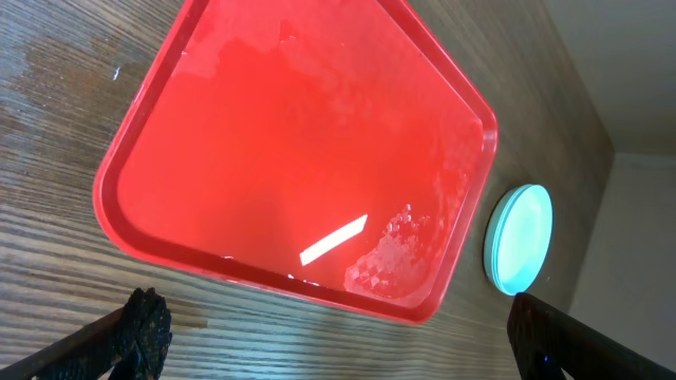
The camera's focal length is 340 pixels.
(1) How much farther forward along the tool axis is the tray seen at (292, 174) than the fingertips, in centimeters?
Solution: 21
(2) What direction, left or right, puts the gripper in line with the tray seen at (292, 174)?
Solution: left
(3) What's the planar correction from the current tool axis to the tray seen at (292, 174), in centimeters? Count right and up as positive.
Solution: -4, -5
